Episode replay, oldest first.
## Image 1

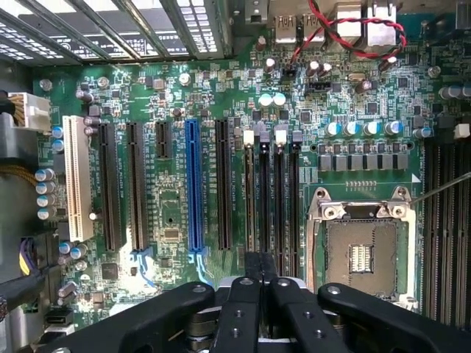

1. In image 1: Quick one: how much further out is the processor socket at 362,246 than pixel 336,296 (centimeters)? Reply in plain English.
I'd say 10.4cm.
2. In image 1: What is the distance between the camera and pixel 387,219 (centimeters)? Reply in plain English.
The depth is 20.3cm.
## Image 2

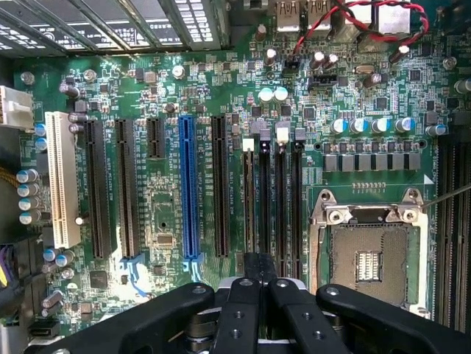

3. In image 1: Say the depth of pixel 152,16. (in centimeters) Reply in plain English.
Depth: 14.5cm.
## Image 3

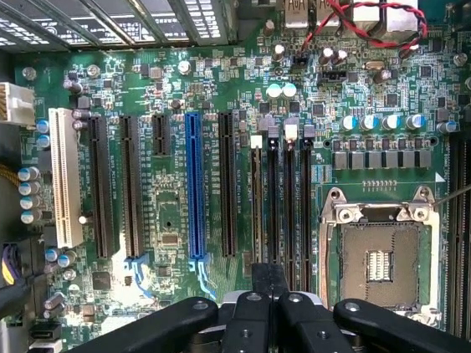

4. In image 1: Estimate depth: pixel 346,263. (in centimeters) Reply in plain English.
Roughly 20.6cm from the viewpoint.
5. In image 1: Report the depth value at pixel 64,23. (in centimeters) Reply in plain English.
15.0cm, roughly.
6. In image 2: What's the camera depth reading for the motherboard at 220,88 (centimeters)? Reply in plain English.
It's 18.8cm away.
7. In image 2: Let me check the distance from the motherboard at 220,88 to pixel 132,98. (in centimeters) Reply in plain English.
roughly 5.9cm
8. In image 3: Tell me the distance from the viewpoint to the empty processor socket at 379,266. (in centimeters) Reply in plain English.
About 21.0cm.
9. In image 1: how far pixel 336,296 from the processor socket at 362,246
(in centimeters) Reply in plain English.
I get 11.8cm.
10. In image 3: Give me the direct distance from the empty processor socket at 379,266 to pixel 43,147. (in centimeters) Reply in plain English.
Somewhere around 22.9cm.
